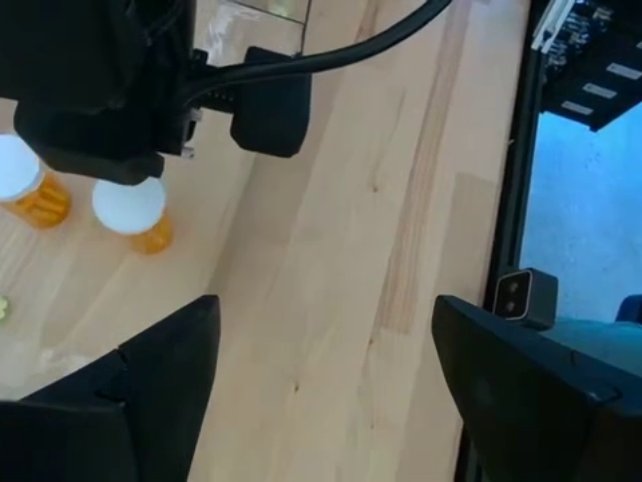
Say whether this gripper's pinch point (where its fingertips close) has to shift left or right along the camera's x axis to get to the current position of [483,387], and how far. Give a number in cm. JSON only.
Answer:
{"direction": "right", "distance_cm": 3.0}

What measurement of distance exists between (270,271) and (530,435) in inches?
12.69

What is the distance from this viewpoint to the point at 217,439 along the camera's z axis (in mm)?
334

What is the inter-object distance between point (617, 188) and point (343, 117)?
1.487 meters

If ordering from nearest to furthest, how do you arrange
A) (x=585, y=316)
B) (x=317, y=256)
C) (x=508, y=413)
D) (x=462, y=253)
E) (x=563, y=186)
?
(x=508, y=413) → (x=317, y=256) → (x=462, y=253) → (x=585, y=316) → (x=563, y=186)

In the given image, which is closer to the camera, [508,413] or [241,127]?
[508,413]

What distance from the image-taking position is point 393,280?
15.99 inches

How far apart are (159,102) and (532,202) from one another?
4.925ft

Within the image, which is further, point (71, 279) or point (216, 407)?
point (216, 407)

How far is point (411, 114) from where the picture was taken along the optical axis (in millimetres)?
468

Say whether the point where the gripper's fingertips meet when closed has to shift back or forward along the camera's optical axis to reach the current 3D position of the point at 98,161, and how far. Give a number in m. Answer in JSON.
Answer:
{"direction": "forward", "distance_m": 0.054}

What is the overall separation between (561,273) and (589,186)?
1.168ft

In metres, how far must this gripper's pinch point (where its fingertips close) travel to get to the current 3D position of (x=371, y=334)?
0.286

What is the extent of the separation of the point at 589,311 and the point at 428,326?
1216 millimetres

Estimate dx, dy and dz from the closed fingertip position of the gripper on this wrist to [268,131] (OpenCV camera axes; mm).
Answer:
(-28, -76, 110)

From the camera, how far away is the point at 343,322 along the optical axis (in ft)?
1.259

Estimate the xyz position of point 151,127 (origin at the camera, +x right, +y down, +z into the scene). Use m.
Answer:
(-0.068, -0.046, 0.169)

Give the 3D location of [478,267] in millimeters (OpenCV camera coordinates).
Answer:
(150, 25, 429)

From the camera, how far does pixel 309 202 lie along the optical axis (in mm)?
413

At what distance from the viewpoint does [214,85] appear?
0.203 meters

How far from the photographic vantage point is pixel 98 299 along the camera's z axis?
30.7 centimetres

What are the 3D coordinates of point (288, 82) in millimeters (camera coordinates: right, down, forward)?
(-17, -81, 220)

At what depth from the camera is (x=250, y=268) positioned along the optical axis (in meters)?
0.382

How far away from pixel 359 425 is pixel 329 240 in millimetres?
161

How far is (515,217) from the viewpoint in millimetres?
454

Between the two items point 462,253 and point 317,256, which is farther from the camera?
point 462,253

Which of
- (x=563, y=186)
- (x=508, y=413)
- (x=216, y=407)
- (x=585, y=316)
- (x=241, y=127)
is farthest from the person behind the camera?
(x=563, y=186)
